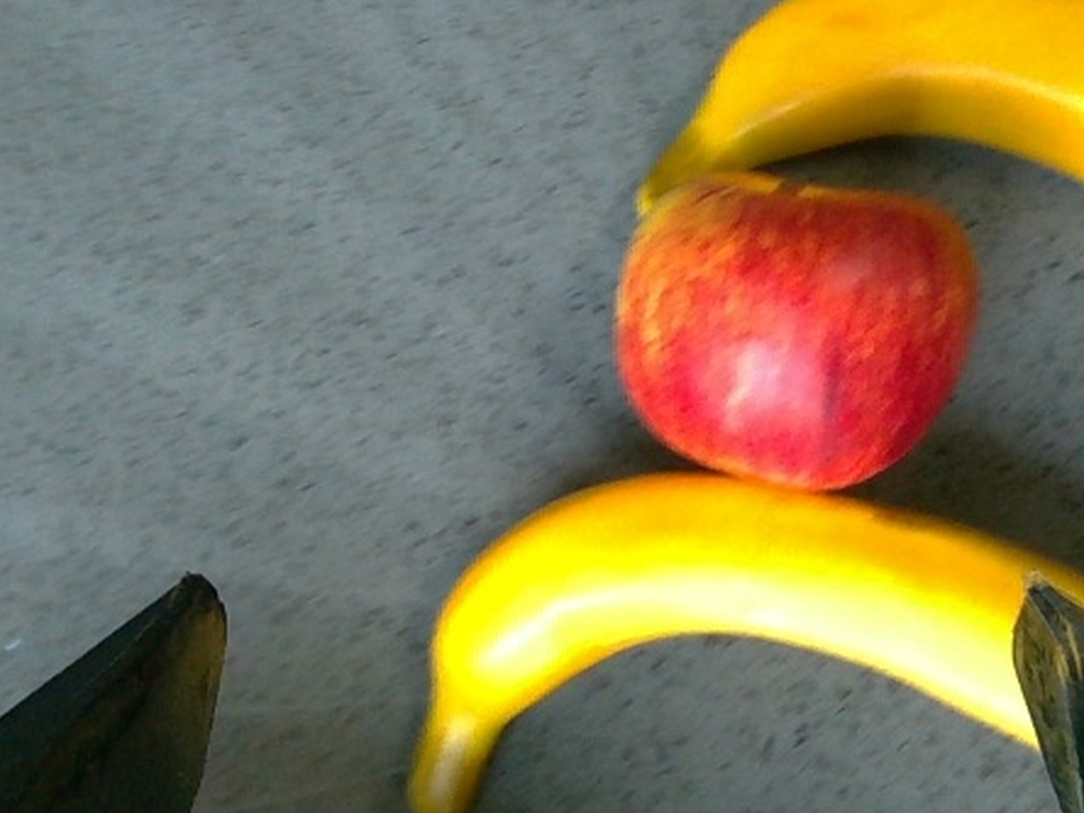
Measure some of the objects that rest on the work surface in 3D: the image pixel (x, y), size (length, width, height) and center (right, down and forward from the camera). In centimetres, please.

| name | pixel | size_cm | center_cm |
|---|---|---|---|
| red apple | [767, 328] | [6.8, 5.6, 7.5] | [5.5, -0.9, 21.7] |

